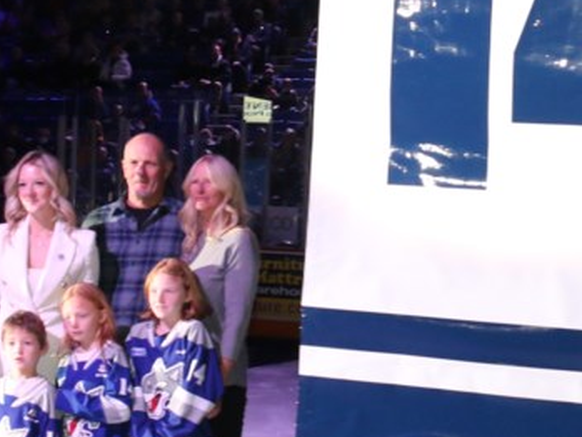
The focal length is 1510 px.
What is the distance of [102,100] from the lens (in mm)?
16769

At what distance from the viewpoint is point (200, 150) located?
15655mm

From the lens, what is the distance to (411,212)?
6.73 ft

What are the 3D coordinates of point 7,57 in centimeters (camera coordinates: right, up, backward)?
(-391, 222, -2086)

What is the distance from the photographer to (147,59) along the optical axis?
21.0 m

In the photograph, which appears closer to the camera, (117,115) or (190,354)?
(190,354)

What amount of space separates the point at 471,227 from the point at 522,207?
78 mm

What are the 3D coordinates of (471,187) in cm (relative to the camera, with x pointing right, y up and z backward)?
(24, 4, -201)

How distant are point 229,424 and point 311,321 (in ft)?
11.3

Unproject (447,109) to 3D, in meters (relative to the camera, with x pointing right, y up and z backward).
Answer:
(0.21, 0.15, -2.03)

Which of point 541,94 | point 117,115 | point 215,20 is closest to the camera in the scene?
point 541,94

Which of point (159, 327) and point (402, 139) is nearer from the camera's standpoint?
point (402, 139)

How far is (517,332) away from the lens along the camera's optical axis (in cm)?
200

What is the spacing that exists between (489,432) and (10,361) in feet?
11.3

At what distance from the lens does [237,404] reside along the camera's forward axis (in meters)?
5.57

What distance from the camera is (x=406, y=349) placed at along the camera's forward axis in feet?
6.80

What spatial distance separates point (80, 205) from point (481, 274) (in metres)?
14.1

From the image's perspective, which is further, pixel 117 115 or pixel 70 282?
pixel 117 115

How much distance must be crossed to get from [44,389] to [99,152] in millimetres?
10963

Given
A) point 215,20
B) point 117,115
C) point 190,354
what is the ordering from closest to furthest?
point 190,354 → point 117,115 → point 215,20

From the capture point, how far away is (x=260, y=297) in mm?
15756

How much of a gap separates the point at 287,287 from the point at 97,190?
2328 mm

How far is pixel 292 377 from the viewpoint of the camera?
12.6 m
